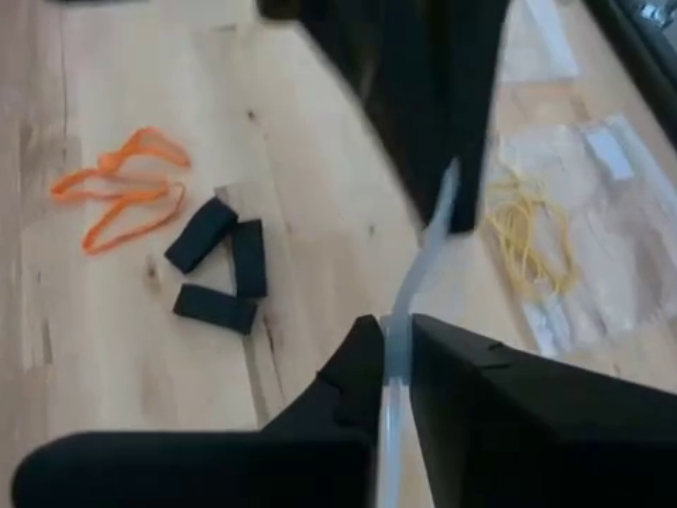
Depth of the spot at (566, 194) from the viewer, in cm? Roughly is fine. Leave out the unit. 34
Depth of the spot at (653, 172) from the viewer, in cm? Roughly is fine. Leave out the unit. 35
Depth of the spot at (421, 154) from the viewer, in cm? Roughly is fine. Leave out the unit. 10
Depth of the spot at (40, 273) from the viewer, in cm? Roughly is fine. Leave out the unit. 30
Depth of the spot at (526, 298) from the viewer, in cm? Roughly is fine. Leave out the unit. 31
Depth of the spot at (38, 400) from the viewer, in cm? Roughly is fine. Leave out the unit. 27
